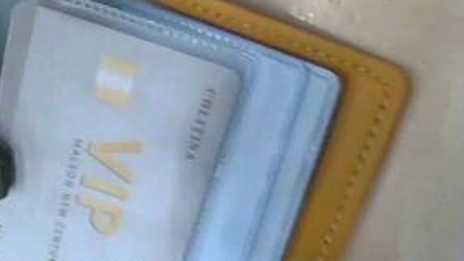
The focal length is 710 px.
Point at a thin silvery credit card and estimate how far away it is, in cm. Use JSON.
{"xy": [114, 106], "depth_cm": 16.4}
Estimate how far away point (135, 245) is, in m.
0.18
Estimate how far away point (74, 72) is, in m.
0.16
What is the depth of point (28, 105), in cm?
16.8
